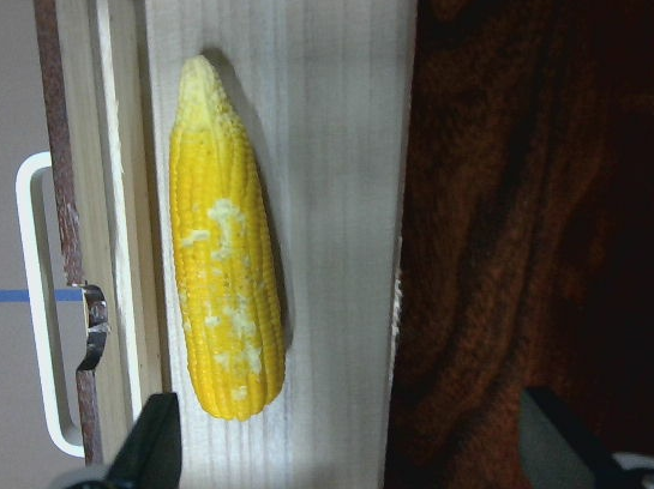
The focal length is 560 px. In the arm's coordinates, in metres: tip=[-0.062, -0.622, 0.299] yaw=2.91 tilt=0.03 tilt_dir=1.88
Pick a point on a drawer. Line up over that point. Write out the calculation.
Drawer: at (334, 154)
Spot straight below the gripper: (322, 273)
Error right in the picture ≈ 0.007 m
Error up in the picture ≈ 0.064 m
Picture right, in the arm's axes = (cos(yaw), sin(yaw)) = (cos(2.91), sin(2.91)) = (-0.973, 0.230)
Picture up, in the arm's axes = (-sin(yaw), cos(yaw)) = (-0.230, -0.973)
Move = error right · picture right + error up · picture up = 0.007 · (-0.973, 0.230) + 0.064 · (-0.230, -0.973) = (-0.022, -0.061) m
Goal = tip + move = (-0.062, -0.622) + (-0.022, -0.061) = (-0.084, -0.683) m
Length of the move = √((-0.022)² + (-0.061)²) = 0.065 m
Already lined up (within 0.02 m)? 0.065 ≥ 0.02, so no
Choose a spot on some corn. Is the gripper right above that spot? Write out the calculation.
Corn: at (227, 275)
Spot straight below the gripper: (322, 273)
Error right in the picture ≈ -0.045 m
Error up in the picture ≈ 0.014 m
Picture right, in the arm's axes = (cos(yaw), sin(yaw)) = (cos(2.91), sin(2.91)) = (-0.973, 0.230)
Picture up, in the arm's axes = (-sin(yaw), cos(yaw)) = (-0.230, -0.973)
Move = error right · picture right + error up · picture up = -0.045 · (-0.973, 0.230) + 0.014 · (-0.230, -0.973) = (0.041, -0.024) m
Goal = tip + move = (-0.062, -0.622) + (0.041, -0.024) = (-0.021, -0.646) m
Length of the move = √(0.041² + (-0.024)²) = 0.048 m
Lined up (within 0.02 m)? 0.048 ≥ 0.02, so no
